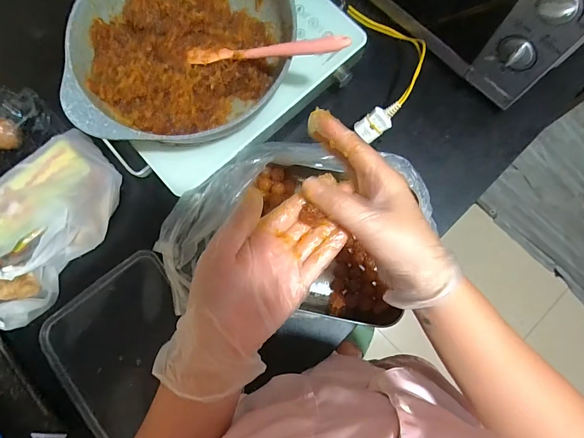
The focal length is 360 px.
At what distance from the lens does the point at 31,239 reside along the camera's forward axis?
1.619 feet

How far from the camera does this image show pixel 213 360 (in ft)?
0.84

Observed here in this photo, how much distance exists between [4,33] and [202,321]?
2.059ft

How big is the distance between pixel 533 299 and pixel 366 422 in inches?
51.48

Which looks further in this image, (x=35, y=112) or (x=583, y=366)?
(x=583, y=366)

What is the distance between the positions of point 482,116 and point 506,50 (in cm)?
10.8

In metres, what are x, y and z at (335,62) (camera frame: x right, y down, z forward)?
(0.063, -0.226, 0.518)

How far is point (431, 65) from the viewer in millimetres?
565

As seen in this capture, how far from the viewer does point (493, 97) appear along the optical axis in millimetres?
527

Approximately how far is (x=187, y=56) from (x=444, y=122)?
38.8 centimetres

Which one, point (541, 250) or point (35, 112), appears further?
point (541, 250)

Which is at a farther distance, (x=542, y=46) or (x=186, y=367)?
(x=542, y=46)

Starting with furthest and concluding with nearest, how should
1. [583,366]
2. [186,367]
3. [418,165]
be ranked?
[583,366], [418,165], [186,367]

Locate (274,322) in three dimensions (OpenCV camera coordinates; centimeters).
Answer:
(-1.4, 7.9, 27.5)

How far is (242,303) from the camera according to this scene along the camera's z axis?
26.5 cm

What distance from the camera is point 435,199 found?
53.3cm

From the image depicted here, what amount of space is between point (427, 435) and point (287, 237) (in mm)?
163

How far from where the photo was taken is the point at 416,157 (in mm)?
557

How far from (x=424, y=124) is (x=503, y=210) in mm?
1013

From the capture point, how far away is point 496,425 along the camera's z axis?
0.29 metres

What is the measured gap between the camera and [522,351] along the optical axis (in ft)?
0.93

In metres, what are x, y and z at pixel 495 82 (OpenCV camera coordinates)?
(0.286, -0.192, 0.505)

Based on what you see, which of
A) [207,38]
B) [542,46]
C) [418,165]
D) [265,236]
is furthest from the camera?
[418,165]
